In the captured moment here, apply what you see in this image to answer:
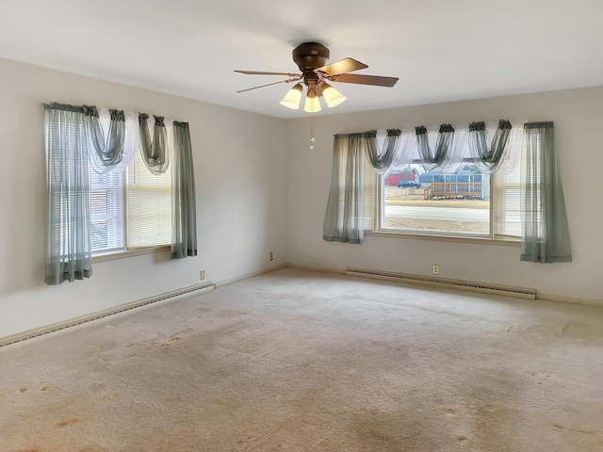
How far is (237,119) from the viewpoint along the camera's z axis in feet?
18.8

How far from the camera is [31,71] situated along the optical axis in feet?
11.9

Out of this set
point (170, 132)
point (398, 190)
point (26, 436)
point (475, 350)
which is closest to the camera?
point (26, 436)

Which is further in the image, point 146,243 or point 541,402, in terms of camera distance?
point 146,243

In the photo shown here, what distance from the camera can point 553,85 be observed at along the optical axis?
445 cm

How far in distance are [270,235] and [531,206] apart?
353 centimetres

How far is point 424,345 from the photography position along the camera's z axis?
3.57 metres

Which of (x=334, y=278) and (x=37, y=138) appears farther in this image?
(x=334, y=278)

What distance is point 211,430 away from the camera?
2.34m

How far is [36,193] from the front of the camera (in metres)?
3.69

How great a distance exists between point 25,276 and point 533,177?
5181 mm

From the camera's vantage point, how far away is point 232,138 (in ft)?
18.6

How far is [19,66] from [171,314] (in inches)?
103

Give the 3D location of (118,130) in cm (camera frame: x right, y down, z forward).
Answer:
(-180, -94, 418)

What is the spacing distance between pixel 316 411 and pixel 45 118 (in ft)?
10.8

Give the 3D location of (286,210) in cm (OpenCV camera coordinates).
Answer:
(-23, -25, 679)

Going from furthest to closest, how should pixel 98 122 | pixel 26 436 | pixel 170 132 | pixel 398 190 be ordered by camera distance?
pixel 398 190, pixel 170 132, pixel 98 122, pixel 26 436

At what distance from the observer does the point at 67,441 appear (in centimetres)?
226

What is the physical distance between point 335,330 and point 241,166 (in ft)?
9.40

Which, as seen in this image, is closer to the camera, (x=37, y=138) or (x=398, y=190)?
(x=37, y=138)

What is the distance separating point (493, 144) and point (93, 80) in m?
4.34

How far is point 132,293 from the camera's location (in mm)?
4516

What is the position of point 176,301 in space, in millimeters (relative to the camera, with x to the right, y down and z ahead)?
(-1425, 866, 4859)
